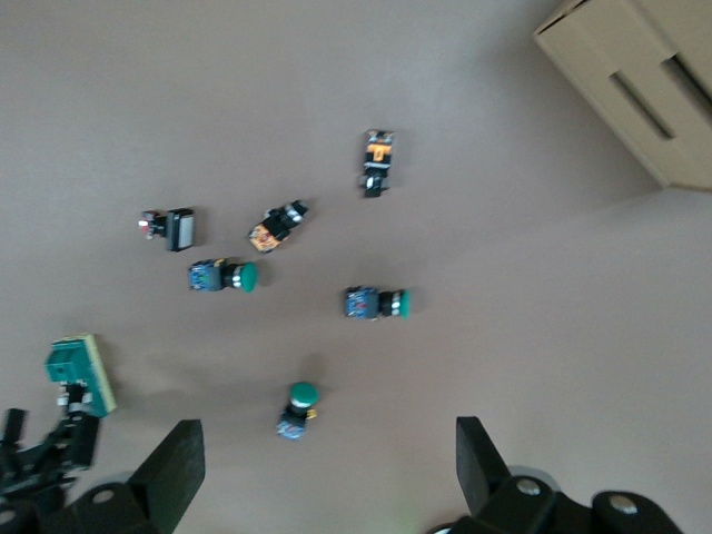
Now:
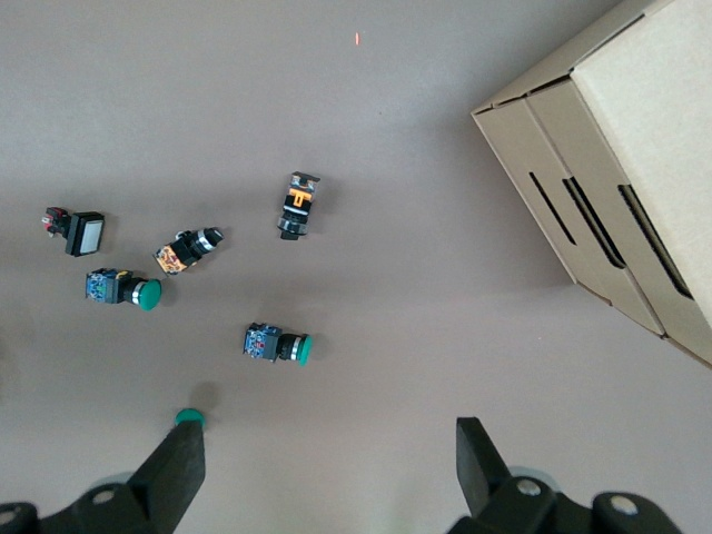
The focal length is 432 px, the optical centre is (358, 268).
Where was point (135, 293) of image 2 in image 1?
[235, 277]
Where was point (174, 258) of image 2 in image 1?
[267, 236]
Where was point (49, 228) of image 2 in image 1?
[148, 230]
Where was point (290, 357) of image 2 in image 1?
[392, 313]
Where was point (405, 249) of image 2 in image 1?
[487, 186]
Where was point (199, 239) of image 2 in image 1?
[288, 213]
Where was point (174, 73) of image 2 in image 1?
[237, 59]
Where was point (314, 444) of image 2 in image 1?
[425, 397]
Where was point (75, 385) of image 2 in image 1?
[191, 378]
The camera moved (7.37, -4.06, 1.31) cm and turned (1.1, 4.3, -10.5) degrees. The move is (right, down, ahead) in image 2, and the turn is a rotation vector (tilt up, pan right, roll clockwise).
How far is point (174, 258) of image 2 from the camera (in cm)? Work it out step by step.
Match in image 1: (267, 236)
Lens distortion: small
Without the rotation = (267, 236) rotated by (-1.1, -4.3, 10.5) degrees = (240, 224)
Shift in x = 240 - 174 = 66 px
Pixels from centre = 240 - 358 = -118 px
Depth = (focal length × move right - pixels from centre × move ahead) / shift = (432 × 7.37 - (-118) × 1.31) / 66 = (3183.84 - (-154.58)) / 66 = 3338.42 / 66 = 50.6 cm
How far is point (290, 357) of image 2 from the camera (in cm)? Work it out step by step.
Match in image 1: (392, 313)
Lens distortion: small
Without the rotation = (392, 313) rotated by (-1.1, -4.3, 10.5) degrees = (350, 324)
Shift in x = 350 - 290 = 60 px
Pixels from centre = 350 - 358 = -8 px
Depth = (focal length × move right - pixels from centre × move ahead) / shift = (432 × 7.37 - (-8) × 1.31) / 60 = (3183.84 - (-10.48)) / 60 = 3194.32 / 60 = 53.2 cm
